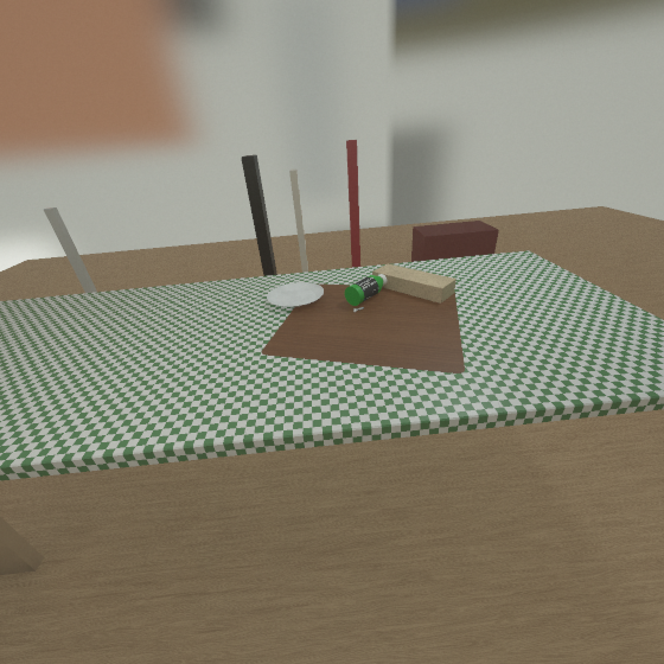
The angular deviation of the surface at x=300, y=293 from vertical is 88°.
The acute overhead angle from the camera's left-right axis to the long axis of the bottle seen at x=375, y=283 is 47°.
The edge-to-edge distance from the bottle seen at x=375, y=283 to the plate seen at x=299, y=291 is 6 cm.
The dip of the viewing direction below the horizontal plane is 31°.
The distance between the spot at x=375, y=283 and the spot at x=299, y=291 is 21 cm.
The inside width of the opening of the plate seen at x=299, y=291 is 14 cm.
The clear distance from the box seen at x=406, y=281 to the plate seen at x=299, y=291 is 14 cm.
